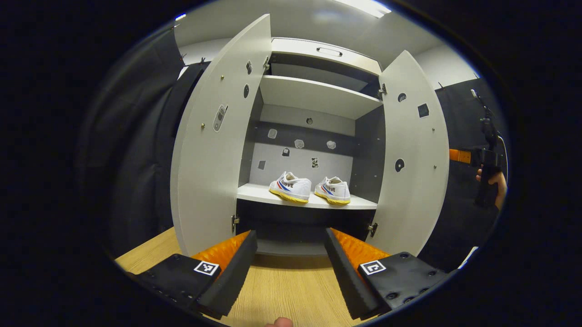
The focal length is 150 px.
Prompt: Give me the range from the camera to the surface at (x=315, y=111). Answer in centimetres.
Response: 69.2 cm

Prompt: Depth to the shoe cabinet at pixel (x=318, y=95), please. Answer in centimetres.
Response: 52.7 cm

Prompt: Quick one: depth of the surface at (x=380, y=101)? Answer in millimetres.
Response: 456 mm

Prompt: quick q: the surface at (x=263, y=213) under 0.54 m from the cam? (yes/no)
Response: no

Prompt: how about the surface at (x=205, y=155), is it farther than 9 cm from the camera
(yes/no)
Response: yes

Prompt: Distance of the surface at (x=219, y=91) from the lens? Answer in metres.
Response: 0.183 m

